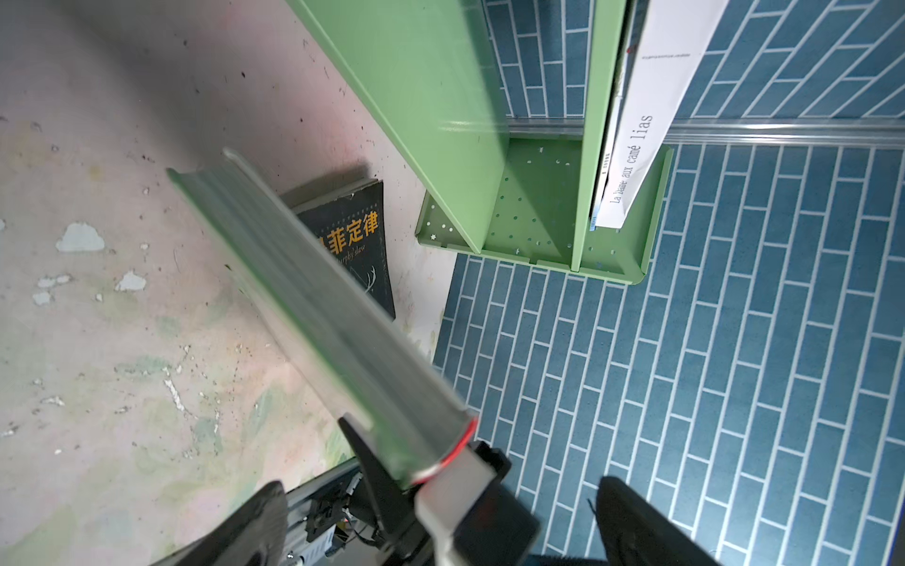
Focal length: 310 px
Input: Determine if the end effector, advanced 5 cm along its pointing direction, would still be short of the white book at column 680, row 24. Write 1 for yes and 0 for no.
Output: 1
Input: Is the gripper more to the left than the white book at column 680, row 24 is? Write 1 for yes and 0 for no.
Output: 1
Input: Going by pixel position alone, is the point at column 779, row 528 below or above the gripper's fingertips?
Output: below
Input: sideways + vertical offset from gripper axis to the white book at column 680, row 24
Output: 9.1 cm right and 12.4 cm up
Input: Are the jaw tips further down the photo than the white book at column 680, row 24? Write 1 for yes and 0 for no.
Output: 1
